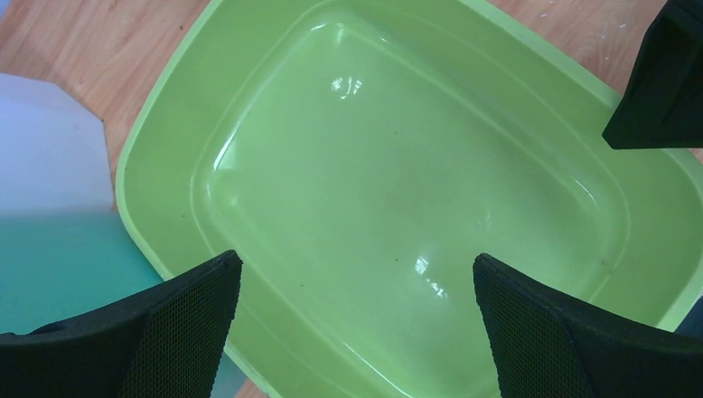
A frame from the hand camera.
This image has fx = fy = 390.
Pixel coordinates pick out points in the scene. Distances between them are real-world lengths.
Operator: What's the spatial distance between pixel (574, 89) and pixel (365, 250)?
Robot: 190 mm
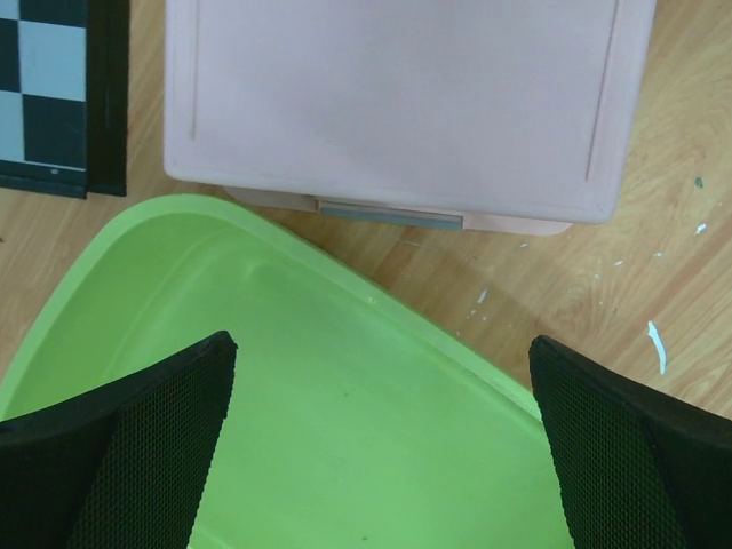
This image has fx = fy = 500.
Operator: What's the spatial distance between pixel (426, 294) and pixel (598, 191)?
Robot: 126 mm
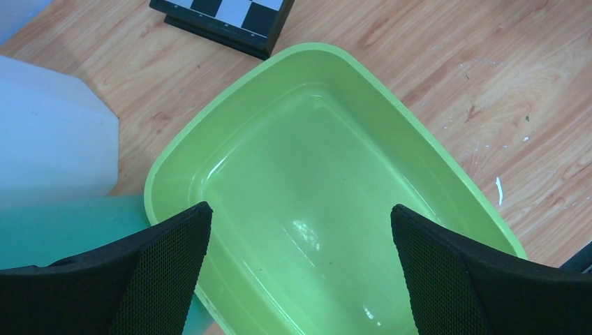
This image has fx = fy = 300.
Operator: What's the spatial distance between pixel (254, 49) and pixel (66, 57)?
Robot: 275 mm
